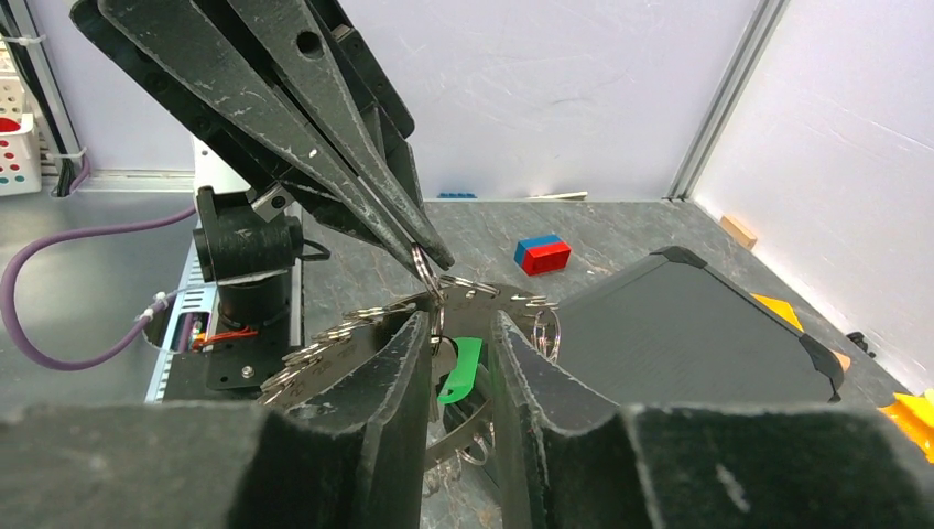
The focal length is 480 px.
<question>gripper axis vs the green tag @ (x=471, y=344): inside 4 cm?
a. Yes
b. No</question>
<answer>a. Yes</answer>
